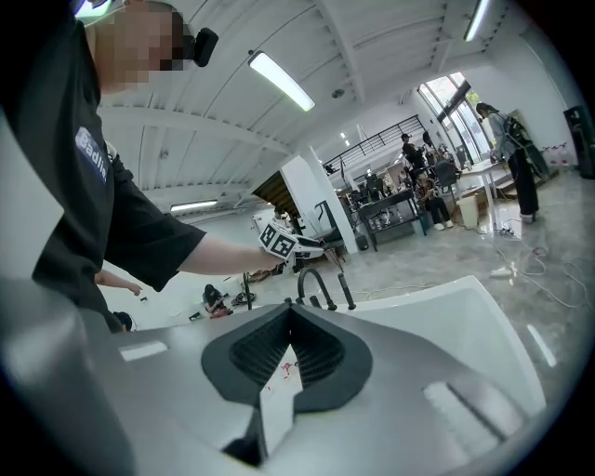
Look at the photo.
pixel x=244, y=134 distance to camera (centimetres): 200
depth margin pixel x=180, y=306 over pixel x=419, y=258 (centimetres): 150
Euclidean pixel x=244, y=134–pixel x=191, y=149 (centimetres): 91
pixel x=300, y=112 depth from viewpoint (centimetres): 213
